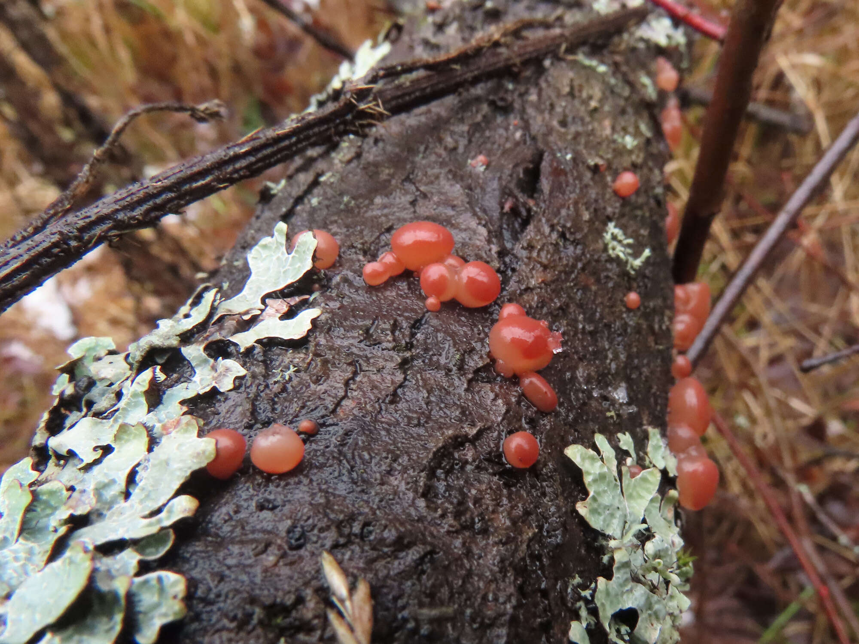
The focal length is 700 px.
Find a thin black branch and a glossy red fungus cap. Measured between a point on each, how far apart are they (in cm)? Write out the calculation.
Thin black branch: pixel (111, 142), depth ≈ 8.6 cm
Glossy red fungus cap: pixel (522, 343), depth ≈ 7.6 cm
Difference in the image plane ≈ 5.5 cm
Depth difference = 8.6 - 7.6 = 1.0 cm
Total distance = √(difference in the image plane² + depth difference²) = √(5.5² + 1.0²) = 5.6 cm
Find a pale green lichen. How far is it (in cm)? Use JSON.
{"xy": [622, 248], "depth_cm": 9.6}
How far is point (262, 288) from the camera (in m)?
0.082
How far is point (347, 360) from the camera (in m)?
0.076
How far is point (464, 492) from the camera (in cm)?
7.0
